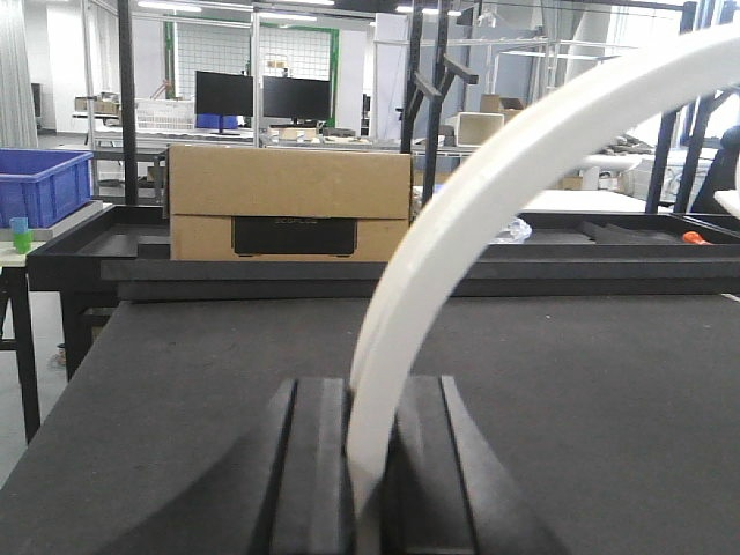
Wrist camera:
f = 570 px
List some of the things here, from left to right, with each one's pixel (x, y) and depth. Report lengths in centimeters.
green bottle: [22, 235], 138.6 cm
blue plastic crate: [44, 187], 153.2 cm
brown cardboard box: [227, 204], 104.4 cm
clear plastic bag: [517, 231], 177.3 cm

